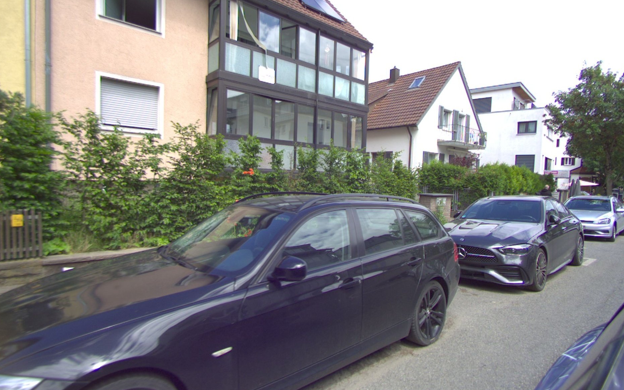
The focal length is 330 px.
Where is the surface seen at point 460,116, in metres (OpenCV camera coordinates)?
(9.99, -5.13, 22.41)

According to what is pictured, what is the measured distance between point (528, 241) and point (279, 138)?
32.3ft

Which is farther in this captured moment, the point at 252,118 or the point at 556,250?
the point at 252,118

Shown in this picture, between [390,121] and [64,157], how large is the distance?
17741mm

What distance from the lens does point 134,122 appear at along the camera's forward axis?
29.9 ft

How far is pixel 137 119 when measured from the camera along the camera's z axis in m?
9.13

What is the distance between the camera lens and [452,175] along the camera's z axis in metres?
15.0

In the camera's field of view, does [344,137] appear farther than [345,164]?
Yes

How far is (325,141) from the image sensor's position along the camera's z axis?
49.2 ft

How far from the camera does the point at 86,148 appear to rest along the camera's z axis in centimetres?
491

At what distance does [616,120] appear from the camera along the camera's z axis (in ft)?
47.7

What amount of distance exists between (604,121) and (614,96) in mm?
1034

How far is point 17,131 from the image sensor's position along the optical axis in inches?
177

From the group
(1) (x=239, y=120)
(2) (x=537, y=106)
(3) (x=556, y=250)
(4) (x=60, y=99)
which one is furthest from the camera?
(2) (x=537, y=106)

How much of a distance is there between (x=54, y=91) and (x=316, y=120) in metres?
7.59

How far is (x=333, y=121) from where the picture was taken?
1493cm

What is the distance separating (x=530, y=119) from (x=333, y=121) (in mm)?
22241

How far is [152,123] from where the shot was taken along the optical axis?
9.39 m

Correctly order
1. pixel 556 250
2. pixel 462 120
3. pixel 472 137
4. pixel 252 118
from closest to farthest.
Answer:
pixel 556 250 → pixel 252 118 → pixel 472 137 → pixel 462 120

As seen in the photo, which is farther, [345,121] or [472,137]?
[472,137]

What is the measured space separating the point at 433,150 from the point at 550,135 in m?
17.0

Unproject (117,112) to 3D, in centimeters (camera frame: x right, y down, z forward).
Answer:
(-523, -214, 879)

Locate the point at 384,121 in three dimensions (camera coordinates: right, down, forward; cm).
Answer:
(445, -436, 2042)
